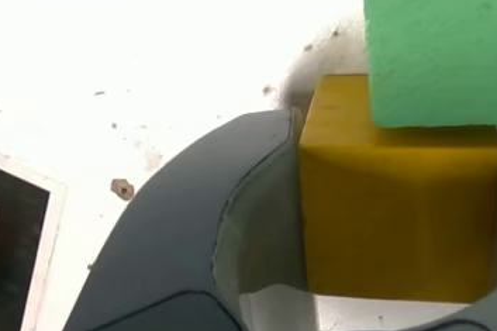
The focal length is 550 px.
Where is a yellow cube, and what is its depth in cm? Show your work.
Pixel: (399, 202)
Endpoints: (300, 182), (496, 194)
Span in the image = sqrt((496 - 300)^2 + (194 - 182)^2) = 196 px
Physical span: about 3.7 cm
Distance from the camera = focal length * physical span / span in the image = 550 * 3.7 / 196 = 10.4 cm
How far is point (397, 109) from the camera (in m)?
0.10
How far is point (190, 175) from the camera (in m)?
0.10
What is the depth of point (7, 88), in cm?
16.3
